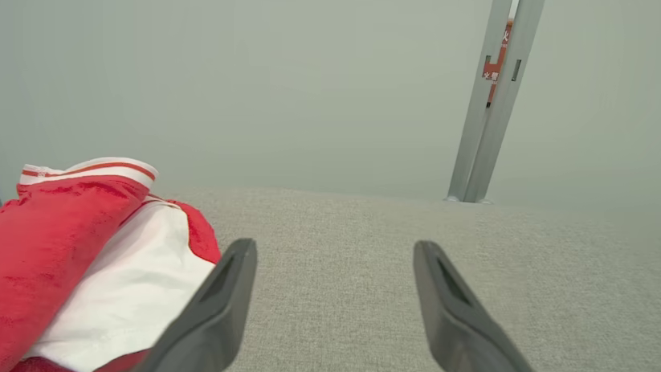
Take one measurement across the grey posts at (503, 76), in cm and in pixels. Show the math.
Physical size ≈ 8.0 cm
Endpoints: (476, 70), (520, 81)
Size in pixels = √((520 − 476)² + (81 − 70)²) = 45 px
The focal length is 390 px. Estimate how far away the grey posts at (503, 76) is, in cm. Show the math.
Distance from the camera = focal length × physical size ÷ size in pixels = 390 × 8.0 ÷ 45 = 69.3 cm
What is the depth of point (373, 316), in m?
0.279
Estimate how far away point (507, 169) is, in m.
0.753
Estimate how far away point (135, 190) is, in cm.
26.1
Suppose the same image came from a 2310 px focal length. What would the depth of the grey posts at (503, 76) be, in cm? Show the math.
Distance from the camera = focal length × physical size ÷ size in pixels = 2310 × 8.0 ÷ 45 = 410.7 cm
